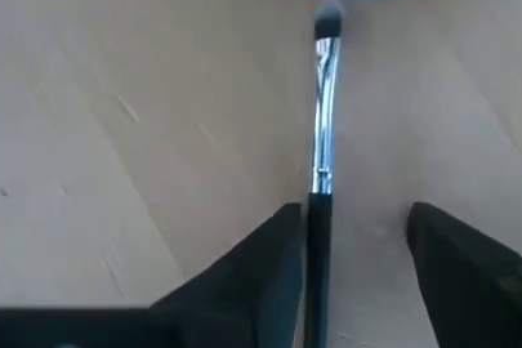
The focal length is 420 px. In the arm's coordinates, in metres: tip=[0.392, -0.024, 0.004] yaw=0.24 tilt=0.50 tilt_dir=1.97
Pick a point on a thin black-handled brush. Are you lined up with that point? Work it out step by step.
Thin black-handled brush: at (324, 121)
Going straight down, the gripper lands at: (352, 228)
Gap right in the image ≈ -0.007 m
Gap up in the image ≈ 0.026 m
Image right, in the arm's axes = (cos(yaw), sin(yaw)) = (cos(0.24), sin(0.24)) = (0.971, 0.238)
Image up, in the arm's axes = (-sin(yaw), cos(yaw)) = (-0.238, 0.971)
Move = gap right * image right + gap up * image up = -0.007 * (0.971, 0.238) + 0.026 * (-0.238, 0.971) = (-0.013, 0.024) m
Target = tip + move = (0.392, -0.024) + (-0.013, 0.024) = (0.379, 0.000) m
Distance to move = sqrt((-0.013)^2 + 0.024^2) = 0.027 m
Lined up (within 0.02 m)? 0.027 >= 0.02, so no
